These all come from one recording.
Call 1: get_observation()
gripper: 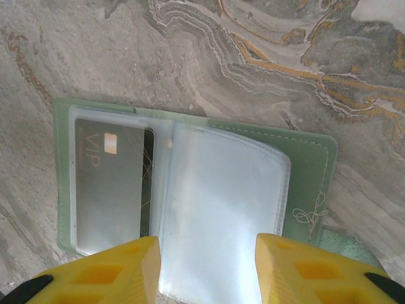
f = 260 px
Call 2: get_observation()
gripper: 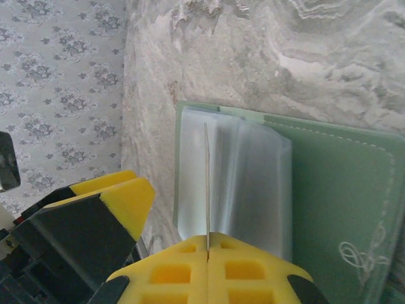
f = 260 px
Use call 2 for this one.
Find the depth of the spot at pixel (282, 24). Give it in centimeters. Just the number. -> 10.7
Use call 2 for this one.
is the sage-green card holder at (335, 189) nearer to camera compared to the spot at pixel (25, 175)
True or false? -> true
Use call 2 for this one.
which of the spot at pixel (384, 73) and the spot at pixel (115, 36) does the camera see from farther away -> spot at pixel (115, 36)
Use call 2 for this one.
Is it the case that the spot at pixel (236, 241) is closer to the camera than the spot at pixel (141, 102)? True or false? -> true
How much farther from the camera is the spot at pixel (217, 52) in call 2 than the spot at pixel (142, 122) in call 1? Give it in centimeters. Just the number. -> 2.7
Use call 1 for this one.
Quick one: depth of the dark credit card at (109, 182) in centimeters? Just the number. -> 14.7
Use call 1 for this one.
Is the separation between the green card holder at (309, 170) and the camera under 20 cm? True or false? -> true
